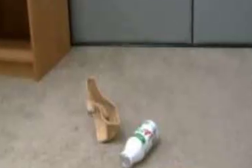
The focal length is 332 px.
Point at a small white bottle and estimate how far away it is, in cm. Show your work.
Location: (139, 143)
Edges: (121, 164), (156, 125)
Span in pixels = sqrt((156 - 121)^2 + (164 - 125)^2) = 52 px
True span: about 13.1 cm
Distance = focal length * true span / span in pixels = 332 * 13.1 / 52 = 83.6 cm
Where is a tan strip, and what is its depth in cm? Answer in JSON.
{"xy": [103, 120], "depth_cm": 90.0}
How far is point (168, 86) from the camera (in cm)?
111.8
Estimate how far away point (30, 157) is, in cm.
84.4
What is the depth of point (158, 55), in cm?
138.0
